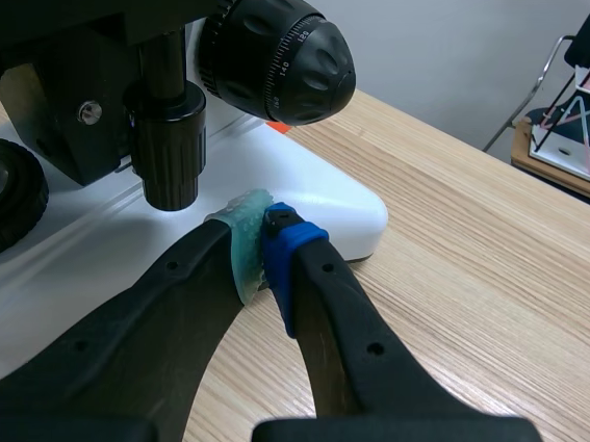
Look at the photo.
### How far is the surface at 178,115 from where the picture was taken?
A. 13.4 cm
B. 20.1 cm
A

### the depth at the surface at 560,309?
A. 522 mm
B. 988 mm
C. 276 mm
C

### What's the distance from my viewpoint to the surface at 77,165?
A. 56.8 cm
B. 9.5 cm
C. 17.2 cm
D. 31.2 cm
C

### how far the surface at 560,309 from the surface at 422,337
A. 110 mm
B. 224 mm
A

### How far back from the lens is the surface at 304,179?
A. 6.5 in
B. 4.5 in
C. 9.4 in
C

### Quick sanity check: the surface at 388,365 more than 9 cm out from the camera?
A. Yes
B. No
B

